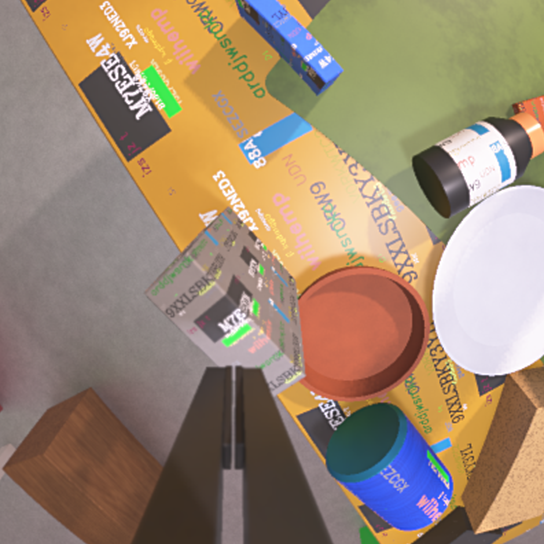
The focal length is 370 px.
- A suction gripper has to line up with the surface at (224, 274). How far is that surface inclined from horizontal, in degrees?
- 90 deg.
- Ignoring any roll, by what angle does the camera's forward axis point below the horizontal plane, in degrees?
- 72 deg.
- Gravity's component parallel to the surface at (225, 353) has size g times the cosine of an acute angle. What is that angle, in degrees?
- 90 deg.
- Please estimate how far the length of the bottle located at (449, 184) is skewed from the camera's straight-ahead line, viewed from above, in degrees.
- 56 deg.
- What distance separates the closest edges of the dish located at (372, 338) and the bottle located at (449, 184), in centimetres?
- 4.8 centimetres.
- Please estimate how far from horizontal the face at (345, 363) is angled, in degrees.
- 0 deg.
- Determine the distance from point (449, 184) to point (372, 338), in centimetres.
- 12.9 centimetres.
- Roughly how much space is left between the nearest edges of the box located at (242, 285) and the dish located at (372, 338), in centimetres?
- 0.5 centimetres.
